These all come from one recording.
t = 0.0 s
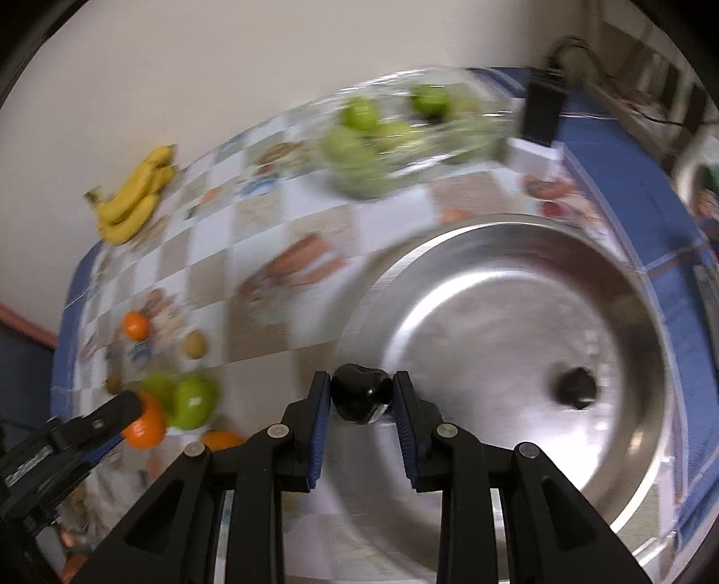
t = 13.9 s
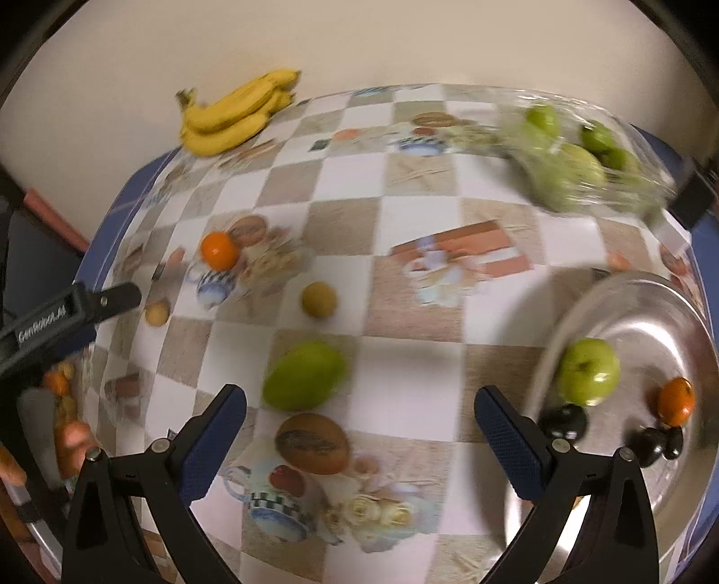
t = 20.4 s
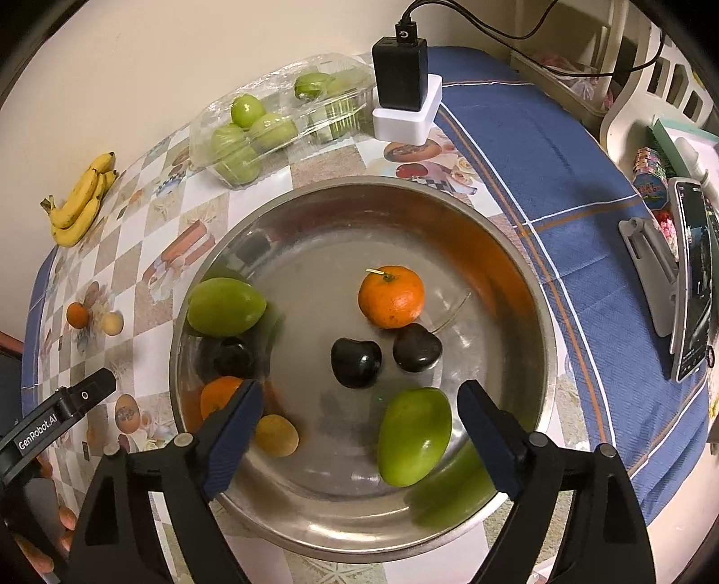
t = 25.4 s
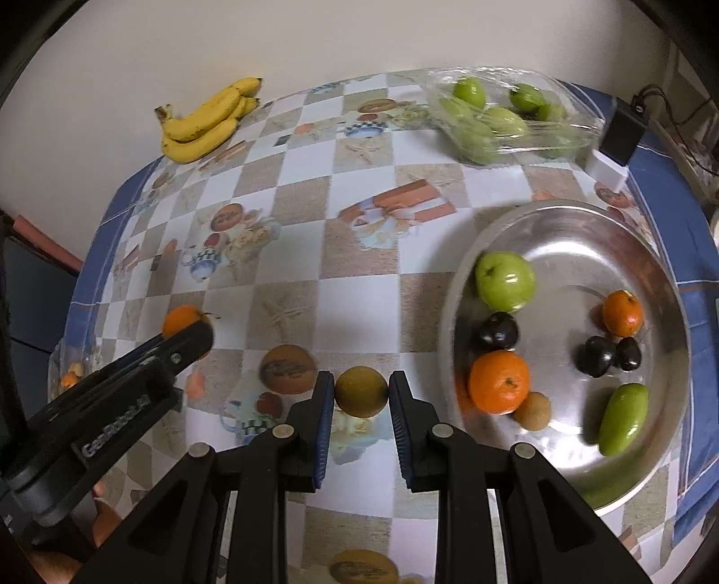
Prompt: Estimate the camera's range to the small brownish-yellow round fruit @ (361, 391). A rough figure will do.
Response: 12 cm or so.

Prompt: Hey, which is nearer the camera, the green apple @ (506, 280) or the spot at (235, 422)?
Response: The nearer one is the green apple @ (506, 280).

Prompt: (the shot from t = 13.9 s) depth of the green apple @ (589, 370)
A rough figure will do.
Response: That's 10 cm.

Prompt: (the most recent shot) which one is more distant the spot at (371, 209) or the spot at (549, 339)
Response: The spot at (371, 209) is further away.

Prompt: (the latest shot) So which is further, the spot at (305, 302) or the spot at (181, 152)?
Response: I think the spot at (181, 152).

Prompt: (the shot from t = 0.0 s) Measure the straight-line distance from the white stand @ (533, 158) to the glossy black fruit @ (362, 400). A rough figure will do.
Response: 24 cm

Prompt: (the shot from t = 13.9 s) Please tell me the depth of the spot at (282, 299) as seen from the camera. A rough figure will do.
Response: Around 21 cm.

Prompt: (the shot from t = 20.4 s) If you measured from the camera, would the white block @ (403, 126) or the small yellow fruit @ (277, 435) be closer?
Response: Going with the small yellow fruit.

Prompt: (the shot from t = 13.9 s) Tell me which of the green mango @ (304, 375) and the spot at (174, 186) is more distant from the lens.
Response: The spot at (174, 186), by depth.

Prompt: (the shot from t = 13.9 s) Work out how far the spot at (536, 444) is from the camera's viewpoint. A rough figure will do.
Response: The depth is 6 cm.

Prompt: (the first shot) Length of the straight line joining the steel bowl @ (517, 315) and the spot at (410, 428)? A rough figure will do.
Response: Just about 12 cm.

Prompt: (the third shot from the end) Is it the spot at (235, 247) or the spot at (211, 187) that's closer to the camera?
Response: The spot at (235, 247) is closer.

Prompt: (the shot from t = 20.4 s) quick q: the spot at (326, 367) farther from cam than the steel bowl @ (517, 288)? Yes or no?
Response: Yes

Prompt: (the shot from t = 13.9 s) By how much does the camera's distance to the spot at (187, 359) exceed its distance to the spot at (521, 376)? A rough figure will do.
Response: Close to 6 cm.

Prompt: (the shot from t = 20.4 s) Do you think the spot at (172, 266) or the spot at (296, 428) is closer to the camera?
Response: It looks like the spot at (296, 428) is nearer.

